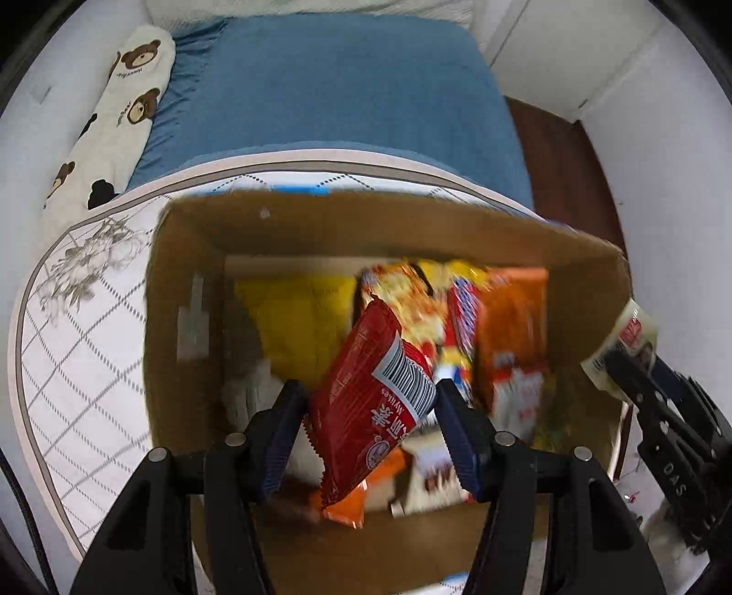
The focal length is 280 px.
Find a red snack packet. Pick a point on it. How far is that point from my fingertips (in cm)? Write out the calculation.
Where the fingertips would meet: at (374, 384), depth ≈ 13.1 cm
Red snack packet: at (373, 403), depth ≈ 9.3 cm
Ahead = object depth - fingertip depth = 9.3 - 13.1 = -3.8 cm
Right of the fingertips ≈ 0.0 cm
Down from the fingertips ≈ -0.3 cm
Straight-line distance = √(ahead² + right² + down²) = √((-3.8)² + 0.0² + (-0.3)²) = 3.8 cm
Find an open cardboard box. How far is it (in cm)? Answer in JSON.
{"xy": [192, 256], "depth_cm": 14.4}
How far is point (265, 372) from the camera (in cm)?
16.6
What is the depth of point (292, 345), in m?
0.178
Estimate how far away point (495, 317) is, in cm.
21.7
